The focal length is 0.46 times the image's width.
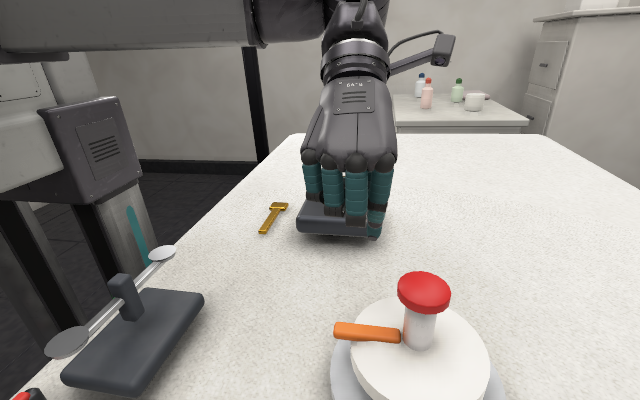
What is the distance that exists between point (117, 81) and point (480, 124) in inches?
131.80

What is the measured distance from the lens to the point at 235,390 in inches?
12.30

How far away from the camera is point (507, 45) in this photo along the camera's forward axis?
2.37m

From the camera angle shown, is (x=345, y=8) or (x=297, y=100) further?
(x=297, y=100)

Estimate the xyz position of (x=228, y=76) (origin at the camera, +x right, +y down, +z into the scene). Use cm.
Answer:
(-85.5, -115.3, 287.8)

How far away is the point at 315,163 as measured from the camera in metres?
0.25

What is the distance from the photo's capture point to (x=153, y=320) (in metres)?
0.36

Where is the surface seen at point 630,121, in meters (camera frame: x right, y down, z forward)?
(1.902, -0.481, 1.888)

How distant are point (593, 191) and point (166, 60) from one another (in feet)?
10.87

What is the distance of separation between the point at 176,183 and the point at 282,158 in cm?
251.6

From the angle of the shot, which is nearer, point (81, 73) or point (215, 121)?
point (81, 73)

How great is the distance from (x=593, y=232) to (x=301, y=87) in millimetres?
2589

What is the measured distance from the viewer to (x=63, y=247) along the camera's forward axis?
2137mm

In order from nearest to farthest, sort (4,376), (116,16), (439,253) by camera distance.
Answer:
(116,16)
(439,253)
(4,376)

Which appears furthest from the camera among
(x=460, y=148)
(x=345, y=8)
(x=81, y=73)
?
(x=460, y=148)

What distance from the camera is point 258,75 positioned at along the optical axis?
1.68 metres

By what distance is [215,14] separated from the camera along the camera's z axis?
29.1 cm

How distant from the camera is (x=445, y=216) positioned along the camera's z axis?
60.5 cm

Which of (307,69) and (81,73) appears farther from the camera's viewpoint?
(307,69)

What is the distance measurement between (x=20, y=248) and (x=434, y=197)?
3.355ft

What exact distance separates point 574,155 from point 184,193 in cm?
282.0

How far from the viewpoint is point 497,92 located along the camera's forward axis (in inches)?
99.35

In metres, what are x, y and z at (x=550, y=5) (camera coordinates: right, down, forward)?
(1.659, -1.400, 2.218)
